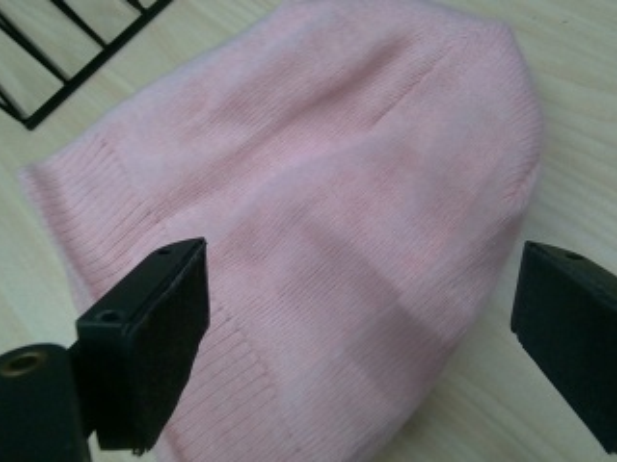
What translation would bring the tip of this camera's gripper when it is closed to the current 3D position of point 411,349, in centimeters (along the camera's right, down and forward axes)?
(2.1, 3.1, 2.1)

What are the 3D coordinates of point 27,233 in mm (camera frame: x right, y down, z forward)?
(-147, 1, 223)

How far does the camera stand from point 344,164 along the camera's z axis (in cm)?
16.9

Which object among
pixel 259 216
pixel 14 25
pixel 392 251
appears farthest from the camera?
pixel 14 25

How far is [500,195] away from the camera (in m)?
0.133

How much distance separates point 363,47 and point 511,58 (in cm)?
5.6

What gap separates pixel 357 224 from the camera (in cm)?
15.9

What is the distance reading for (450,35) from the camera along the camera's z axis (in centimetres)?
16.1

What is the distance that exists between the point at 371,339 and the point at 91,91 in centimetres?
21.5

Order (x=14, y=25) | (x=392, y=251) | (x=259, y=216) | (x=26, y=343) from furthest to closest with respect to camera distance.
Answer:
(x=14, y=25) > (x=26, y=343) > (x=259, y=216) > (x=392, y=251)

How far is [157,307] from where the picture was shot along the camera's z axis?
7.2 centimetres

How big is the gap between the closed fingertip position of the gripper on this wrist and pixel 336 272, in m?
0.048

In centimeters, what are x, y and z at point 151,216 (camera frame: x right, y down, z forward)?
(-6.7, -0.6, 18.2)

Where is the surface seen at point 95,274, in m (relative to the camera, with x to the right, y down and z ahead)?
(-0.090, 0.018, 0.180)

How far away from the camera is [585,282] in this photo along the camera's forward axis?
74 millimetres

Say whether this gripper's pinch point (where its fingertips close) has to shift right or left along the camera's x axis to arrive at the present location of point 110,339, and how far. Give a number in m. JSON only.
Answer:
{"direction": "left", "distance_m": 0.042}

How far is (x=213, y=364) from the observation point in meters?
0.159

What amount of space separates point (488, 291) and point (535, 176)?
4.0 centimetres

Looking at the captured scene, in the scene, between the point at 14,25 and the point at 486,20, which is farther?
the point at 14,25

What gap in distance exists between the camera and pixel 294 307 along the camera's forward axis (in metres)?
0.162

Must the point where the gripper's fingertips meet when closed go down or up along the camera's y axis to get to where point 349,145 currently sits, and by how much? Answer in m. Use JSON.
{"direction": "up", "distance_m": 0.042}

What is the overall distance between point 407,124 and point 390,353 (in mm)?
89

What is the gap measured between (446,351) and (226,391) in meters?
0.080

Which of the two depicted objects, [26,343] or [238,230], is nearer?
[238,230]

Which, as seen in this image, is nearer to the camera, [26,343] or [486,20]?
[486,20]

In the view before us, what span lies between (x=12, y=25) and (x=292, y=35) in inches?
8.62

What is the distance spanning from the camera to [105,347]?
0.064 metres
